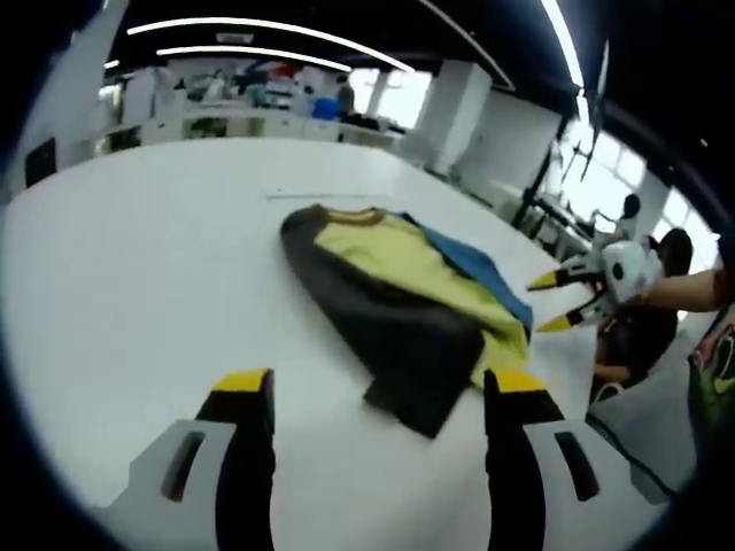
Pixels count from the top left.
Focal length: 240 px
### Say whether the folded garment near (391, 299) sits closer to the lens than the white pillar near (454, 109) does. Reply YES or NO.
YES

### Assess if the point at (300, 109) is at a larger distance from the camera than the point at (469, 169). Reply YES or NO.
NO

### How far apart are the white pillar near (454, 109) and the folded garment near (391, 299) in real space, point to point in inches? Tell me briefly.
The white pillar near (454, 109) and the folded garment near (391, 299) are 177.8 inches apart.

